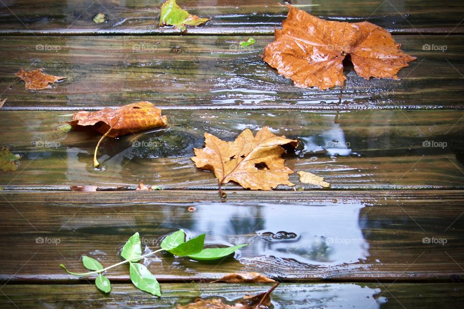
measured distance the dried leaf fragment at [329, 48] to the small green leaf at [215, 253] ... 35 centimetres
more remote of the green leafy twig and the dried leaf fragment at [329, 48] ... The dried leaf fragment
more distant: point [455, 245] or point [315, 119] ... Point [315, 119]
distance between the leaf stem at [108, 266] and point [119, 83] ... 28 centimetres
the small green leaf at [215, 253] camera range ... 69 centimetres
